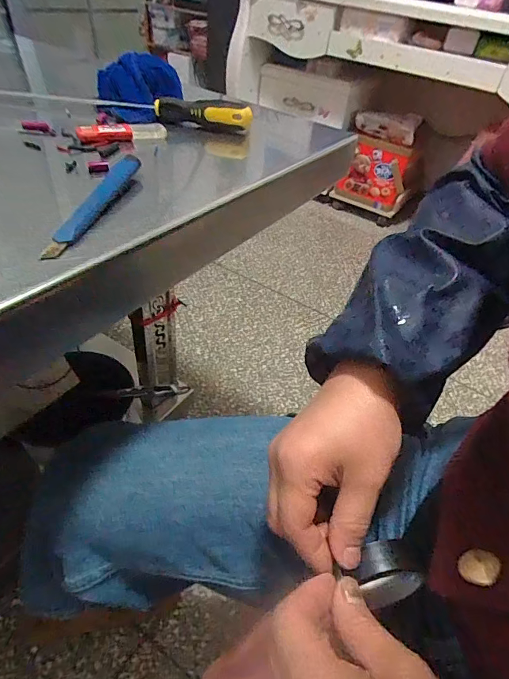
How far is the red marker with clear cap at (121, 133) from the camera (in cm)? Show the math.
Opposite edges: (75, 135), (167, 133)
Physical size parallel to the image plane ≈ 9.0 cm
Size in pixels = √((167 − 75)² + (135 − 133)²) = 92 px
Focal length ≈ 400 px
Distance from the camera = focal length × physical size ÷ size in pixels = 400 × 9.0 ÷ 92 = 39.1 cm
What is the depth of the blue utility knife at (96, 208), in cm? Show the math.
Opposite edges: (136, 157), (48, 260)
Physical size parallel to the image plane ≈ 9.7 cm
Size in pixels = √((136 − 48)² + (260 − 157)²) = 135 px
Distance from the camera = focal length × physical size ÷ size in pixels = 400 × 9.7 ÷ 135 = 28.7 cm
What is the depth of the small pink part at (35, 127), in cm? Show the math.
Opposite edges: (21, 124), (51, 128)
Physical size parallel to the image plane ≈ 2.9 cm
Size in pixels = √((51 − 21)² + (128 − 124)²) = 30 px
Distance from the camera = focal length × physical size ÷ size in pixels = 400 × 2.9 ÷ 30 = 38.7 cm
